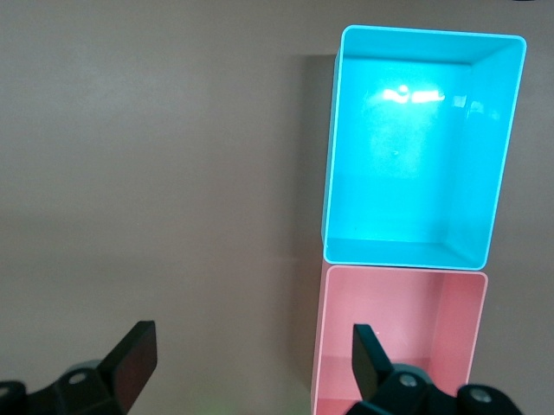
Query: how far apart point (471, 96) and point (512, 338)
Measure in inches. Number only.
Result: 17.7
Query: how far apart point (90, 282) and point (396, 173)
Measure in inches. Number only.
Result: 22.2
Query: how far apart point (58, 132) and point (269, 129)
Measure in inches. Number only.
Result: 13.5
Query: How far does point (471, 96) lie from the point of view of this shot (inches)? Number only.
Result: 20.8
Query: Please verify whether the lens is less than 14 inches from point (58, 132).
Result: nope
